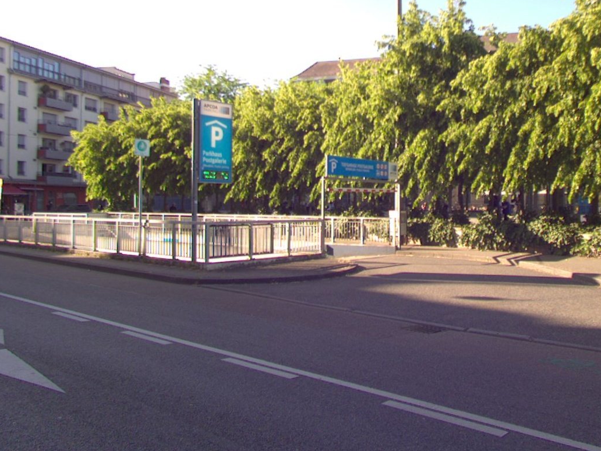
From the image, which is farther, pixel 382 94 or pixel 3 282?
pixel 382 94

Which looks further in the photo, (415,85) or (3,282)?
(415,85)

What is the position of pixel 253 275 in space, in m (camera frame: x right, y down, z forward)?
(-0.99, 1.04, 12.80)

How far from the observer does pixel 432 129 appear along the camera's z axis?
61.0ft

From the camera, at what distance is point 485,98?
16699 millimetres

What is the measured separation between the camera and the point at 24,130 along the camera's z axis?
6463 cm

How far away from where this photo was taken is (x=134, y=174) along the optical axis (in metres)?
34.9

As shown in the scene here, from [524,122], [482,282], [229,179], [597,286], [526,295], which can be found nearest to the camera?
[526,295]

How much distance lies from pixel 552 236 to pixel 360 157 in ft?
25.9

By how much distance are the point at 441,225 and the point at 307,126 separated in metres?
9.20

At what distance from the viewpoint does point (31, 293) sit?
35.1 feet

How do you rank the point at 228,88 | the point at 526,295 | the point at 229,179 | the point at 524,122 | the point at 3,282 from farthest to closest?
the point at 228,88 → the point at 524,122 → the point at 229,179 → the point at 3,282 → the point at 526,295

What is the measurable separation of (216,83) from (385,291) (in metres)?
44.7

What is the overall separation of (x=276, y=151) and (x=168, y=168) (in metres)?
8.69

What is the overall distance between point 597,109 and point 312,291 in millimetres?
8519

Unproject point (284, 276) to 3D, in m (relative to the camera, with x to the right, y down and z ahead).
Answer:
(-0.31, 1.04, 12.49)

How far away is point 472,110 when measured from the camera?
58.1 feet

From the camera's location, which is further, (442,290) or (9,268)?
(9,268)

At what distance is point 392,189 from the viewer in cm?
2091

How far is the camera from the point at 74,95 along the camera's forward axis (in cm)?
7135

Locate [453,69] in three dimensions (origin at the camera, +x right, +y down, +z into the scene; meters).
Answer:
(5.13, -5.04, 18.75)

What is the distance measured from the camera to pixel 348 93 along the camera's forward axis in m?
23.7

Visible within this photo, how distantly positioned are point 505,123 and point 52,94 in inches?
2523
